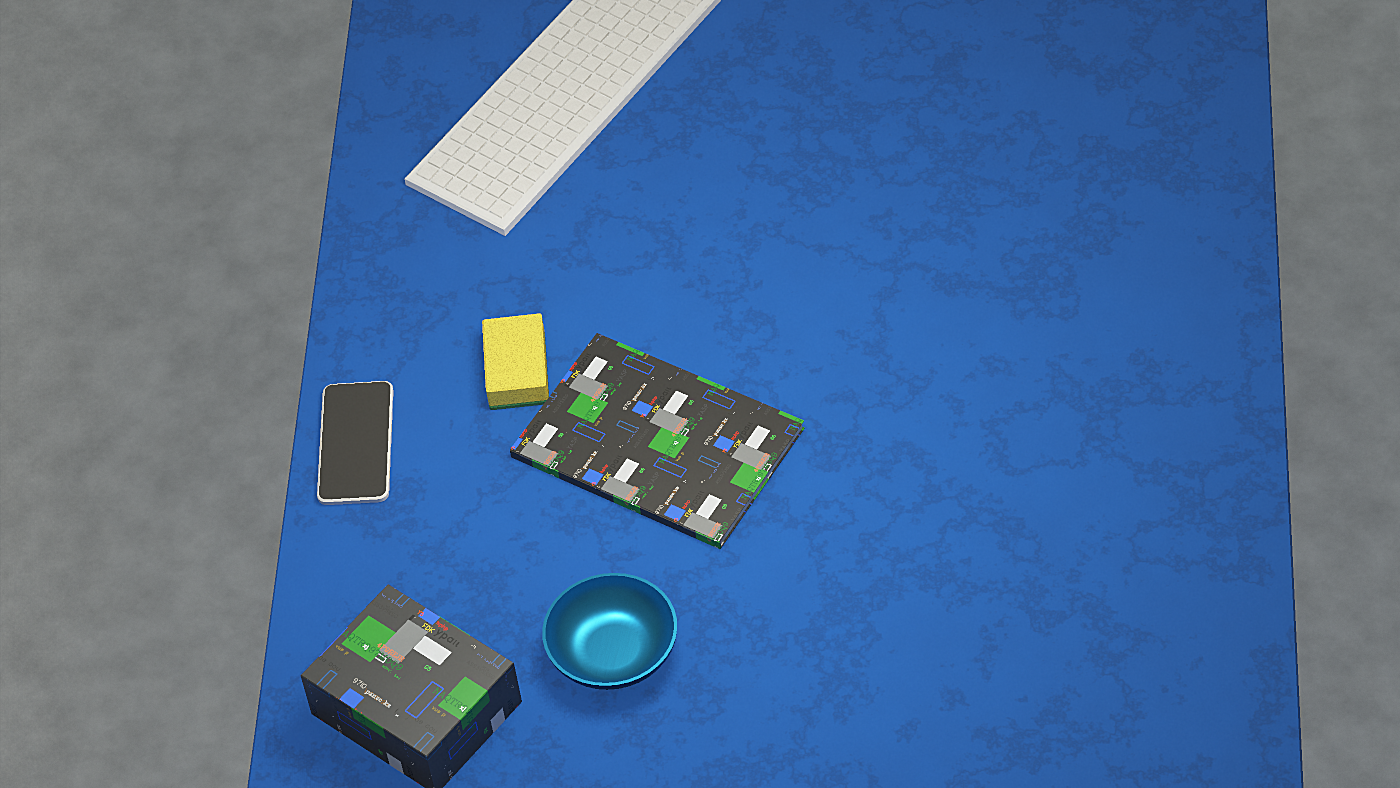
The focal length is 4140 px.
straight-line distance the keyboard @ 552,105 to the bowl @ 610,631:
2.2 ft
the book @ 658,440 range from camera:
13.3 ft
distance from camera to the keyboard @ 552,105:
14.2 ft
